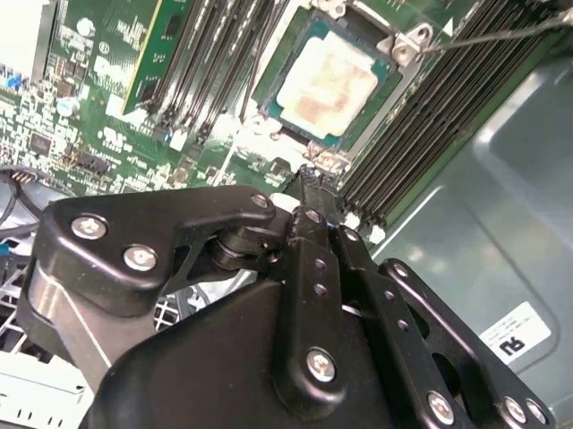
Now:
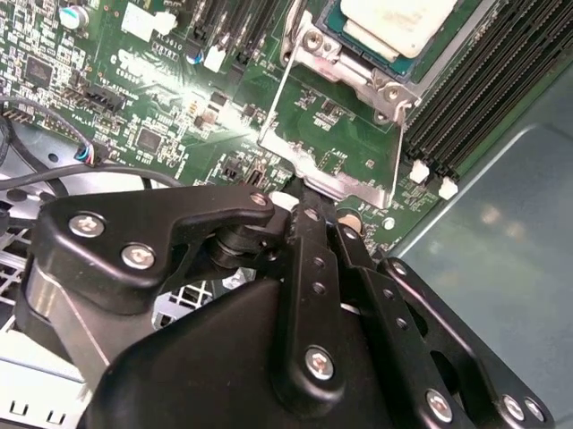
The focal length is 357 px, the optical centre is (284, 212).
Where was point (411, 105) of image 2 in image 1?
[343, 169]
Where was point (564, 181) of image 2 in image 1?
[455, 238]
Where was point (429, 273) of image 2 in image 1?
hidden
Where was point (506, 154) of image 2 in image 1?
[424, 206]
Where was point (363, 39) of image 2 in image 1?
[298, 122]
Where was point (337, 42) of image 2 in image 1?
[277, 124]
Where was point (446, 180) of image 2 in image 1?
[375, 227]
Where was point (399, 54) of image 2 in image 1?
[328, 133]
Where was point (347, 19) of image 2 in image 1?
[283, 108]
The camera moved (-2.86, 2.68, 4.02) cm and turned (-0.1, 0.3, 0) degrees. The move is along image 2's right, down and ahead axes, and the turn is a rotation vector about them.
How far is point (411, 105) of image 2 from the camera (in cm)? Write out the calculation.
Match in image 1: (343, 169)
Lens distortion: small
Corrected for the turn = (343, 169) rotated by (0.1, -0.3, 0) degrees = (341, 168)
Parallax in x = 341 - 411 = -70 px
Pixels from centre = 341 - 284 = 57 px
Depth = (focal length * move right - pixels from centre * move ahead) / parallax = (357 * (-2.86) - 57 * 4.02) / (-70) = (-1021.02 - 229.14) / (-70) = -1250.16 / (-70) = 17.9 cm
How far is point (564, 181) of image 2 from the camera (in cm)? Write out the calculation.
Match in image 1: (455, 238)
Lens distortion: small
Corrected for the turn = (455, 238) rotated by (0.1, -0.3, 0) degrees = (453, 237)
Parallax in x = 453 - 564 = -111 px
Pixels from centre = 453 - 284 = 169 px
Depth = (focal length * move right - pixels from centre * move ahead) / parallax = (357 * (-2.86) - 169 * 4.02) / (-111) = (-1021.02 - 679.38) / (-111) = -1700.4 / (-111) = 15.3 cm
